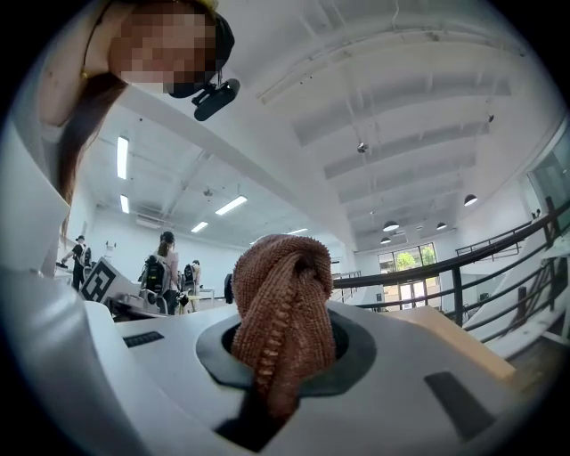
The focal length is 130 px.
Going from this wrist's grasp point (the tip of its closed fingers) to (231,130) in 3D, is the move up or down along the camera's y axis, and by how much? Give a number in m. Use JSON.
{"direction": "up", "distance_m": 1.032}

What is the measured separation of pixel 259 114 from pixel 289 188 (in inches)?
46.58

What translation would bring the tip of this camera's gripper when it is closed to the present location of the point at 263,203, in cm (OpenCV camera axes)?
(-94.2, -101.0, 484.3)

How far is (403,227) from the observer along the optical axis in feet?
19.72

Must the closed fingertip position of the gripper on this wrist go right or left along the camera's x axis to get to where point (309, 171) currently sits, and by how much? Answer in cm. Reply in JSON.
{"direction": "right", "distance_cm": 46.7}

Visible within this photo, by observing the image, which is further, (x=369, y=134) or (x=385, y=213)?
(x=385, y=213)

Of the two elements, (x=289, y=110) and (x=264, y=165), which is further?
(x=289, y=110)

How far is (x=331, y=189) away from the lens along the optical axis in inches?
170.45

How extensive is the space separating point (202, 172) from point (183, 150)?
86.7 cm

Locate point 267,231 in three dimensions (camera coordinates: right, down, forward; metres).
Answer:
(-1.121, 0.115, 7.171)

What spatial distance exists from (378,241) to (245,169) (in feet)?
24.17

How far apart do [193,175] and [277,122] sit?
2.61 metres

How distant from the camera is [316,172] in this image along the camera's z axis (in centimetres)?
325.6

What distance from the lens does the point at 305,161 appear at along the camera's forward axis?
2.74 metres

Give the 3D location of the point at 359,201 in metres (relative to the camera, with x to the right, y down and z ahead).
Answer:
(2.788, -1.075, 4.896)

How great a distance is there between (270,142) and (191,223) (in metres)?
6.11

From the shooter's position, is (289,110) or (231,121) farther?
(289,110)

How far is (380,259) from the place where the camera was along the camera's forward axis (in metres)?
6.27

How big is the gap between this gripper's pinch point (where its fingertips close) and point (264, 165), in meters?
1.58

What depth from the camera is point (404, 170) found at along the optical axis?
3.28m

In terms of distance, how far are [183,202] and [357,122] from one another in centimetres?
579.4

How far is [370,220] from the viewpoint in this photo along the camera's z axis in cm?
598.5

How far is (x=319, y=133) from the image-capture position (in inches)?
95.54

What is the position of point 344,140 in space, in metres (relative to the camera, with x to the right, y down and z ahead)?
(1.271, -2.029, 2.623)

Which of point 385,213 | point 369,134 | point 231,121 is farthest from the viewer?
point 385,213

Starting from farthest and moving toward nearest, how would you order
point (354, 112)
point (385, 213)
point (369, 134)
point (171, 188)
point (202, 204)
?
1. point (385, 213)
2. point (202, 204)
3. point (171, 188)
4. point (369, 134)
5. point (354, 112)

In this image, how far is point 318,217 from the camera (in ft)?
9.21
